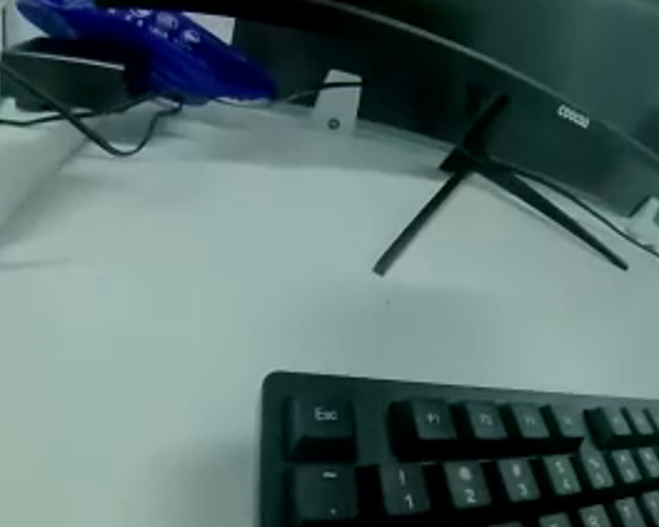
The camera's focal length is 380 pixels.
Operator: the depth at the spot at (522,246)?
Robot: 0.304 m
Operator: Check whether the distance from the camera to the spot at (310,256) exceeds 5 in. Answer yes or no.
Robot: yes
